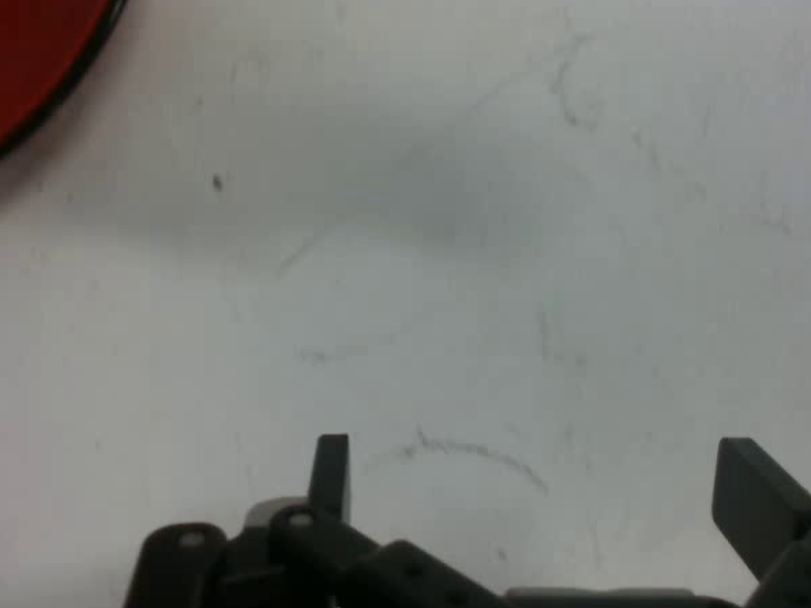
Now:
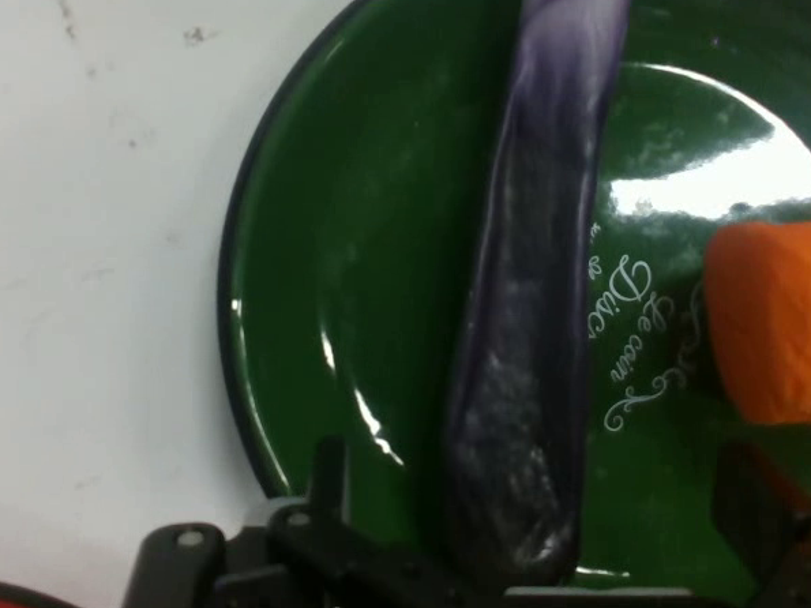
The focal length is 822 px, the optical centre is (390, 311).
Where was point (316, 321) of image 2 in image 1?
out of view
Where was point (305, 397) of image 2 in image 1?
out of view
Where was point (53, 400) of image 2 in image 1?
out of view
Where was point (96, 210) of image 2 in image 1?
out of view
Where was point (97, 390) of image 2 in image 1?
out of view
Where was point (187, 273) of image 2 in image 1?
out of view
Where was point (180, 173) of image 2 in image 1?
out of view
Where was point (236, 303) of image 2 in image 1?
out of view
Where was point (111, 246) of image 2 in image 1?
out of view
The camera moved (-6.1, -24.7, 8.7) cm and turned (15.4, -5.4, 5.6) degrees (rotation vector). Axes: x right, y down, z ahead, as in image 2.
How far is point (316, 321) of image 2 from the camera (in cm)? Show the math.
Match in image 1: out of view, so can't triangulate
Depth ≈ 23.2 cm
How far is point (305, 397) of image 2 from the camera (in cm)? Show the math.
Match in image 1: out of view, so can't triangulate
Depth ≈ 22.5 cm
